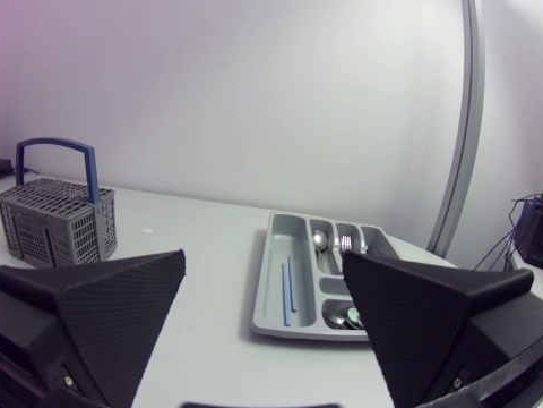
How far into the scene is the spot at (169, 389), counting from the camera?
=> Looks like 206 mm.
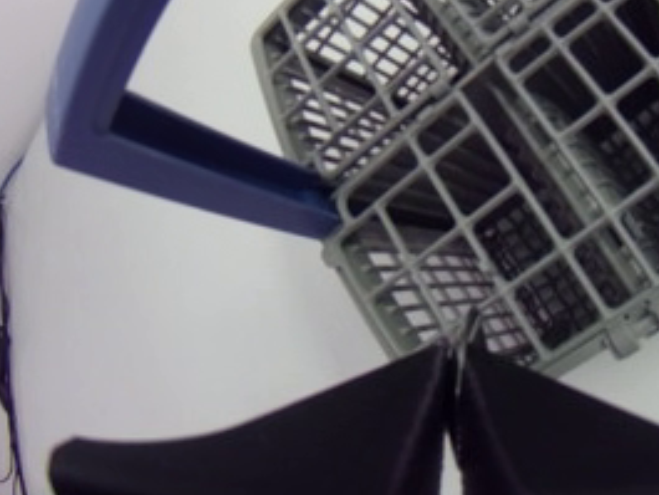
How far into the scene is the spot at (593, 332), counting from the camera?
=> Looks like 111 mm.
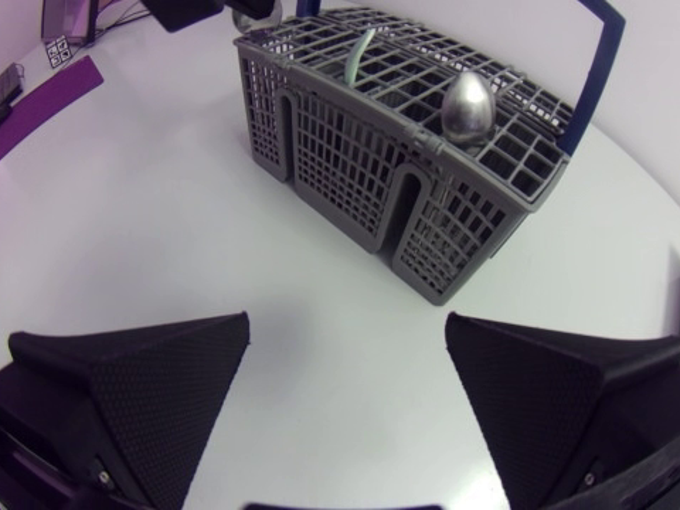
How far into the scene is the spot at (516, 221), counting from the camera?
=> Looks like 130 mm.
